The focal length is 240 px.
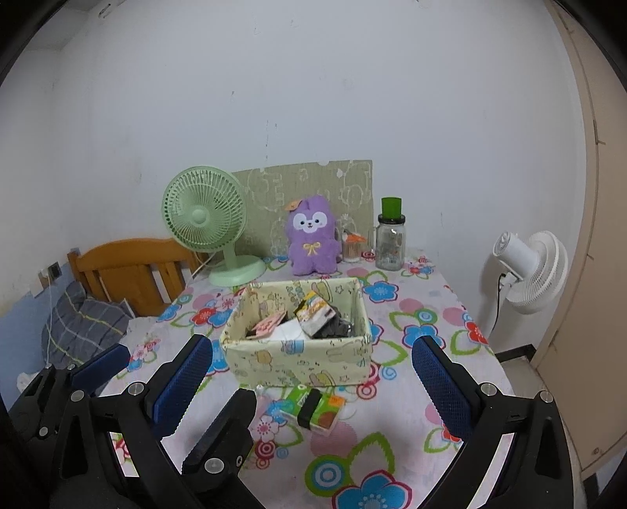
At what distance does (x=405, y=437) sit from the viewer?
227 millimetres

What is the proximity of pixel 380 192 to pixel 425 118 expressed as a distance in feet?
0.904

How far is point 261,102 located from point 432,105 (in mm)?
500

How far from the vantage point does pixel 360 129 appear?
587 mm

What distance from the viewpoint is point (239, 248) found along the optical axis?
775 mm

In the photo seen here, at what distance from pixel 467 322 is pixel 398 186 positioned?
43.5cm

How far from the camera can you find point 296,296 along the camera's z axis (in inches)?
16.44

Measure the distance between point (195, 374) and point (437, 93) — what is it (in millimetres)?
818

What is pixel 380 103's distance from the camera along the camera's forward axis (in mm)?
545

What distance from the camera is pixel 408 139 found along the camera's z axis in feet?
1.919

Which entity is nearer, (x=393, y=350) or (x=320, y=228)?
(x=393, y=350)

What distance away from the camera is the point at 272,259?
75.2cm

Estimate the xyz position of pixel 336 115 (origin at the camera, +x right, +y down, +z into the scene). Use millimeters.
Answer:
(70, -426, 574)

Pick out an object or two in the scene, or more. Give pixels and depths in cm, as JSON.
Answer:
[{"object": "purple plush", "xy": [314, 239], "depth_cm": 61.6}, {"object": "cream patterned fabric box", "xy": [298, 362], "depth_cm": 29.2}]

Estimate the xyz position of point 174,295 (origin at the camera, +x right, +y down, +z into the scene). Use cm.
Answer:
(-54.5, 10.7, 84.6)

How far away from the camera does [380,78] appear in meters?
0.506

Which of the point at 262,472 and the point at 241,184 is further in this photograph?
the point at 241,184

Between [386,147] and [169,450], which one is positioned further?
[386,147]
